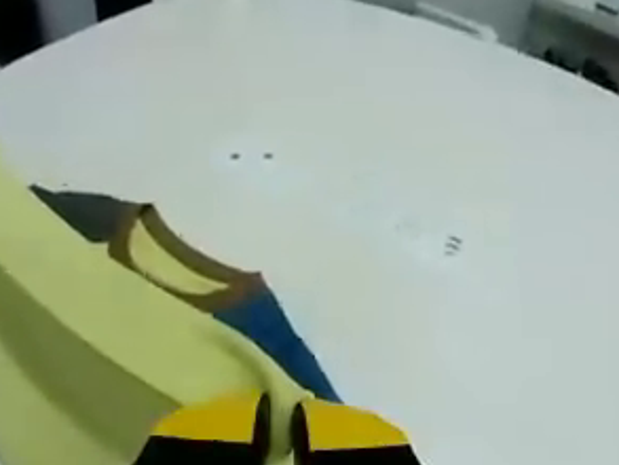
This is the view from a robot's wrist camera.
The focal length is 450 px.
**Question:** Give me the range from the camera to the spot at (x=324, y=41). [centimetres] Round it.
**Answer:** 68 cm.

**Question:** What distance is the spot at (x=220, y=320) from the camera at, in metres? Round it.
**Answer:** 0.30 m.

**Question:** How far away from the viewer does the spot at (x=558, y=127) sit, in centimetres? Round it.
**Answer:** 56 cm.

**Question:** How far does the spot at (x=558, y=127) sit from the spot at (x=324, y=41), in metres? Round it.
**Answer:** 0.39 m.

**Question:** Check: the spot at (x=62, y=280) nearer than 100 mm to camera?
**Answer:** No.

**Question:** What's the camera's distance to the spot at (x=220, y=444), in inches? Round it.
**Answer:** 3 in.

